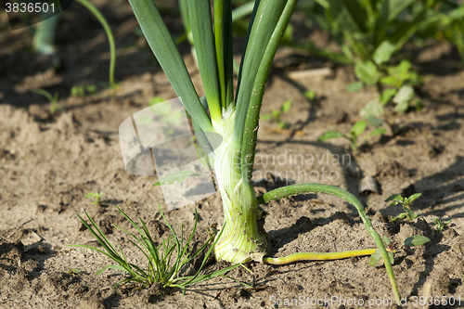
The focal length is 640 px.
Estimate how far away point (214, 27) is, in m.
0.40
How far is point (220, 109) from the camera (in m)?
0.41
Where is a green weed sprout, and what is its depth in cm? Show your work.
Position in the image: (156, 256)
Opposite edges: (67, 245), (249, 286)
Span in the image = sqrt((249 - 67)^2 + (286 - 245)^2) = 187 px
Real span: about 12.0 cm
Distance = focal length * real span / span in the image = 640 * 12.0 / 187 = 41.1 cm
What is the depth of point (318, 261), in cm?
43.2
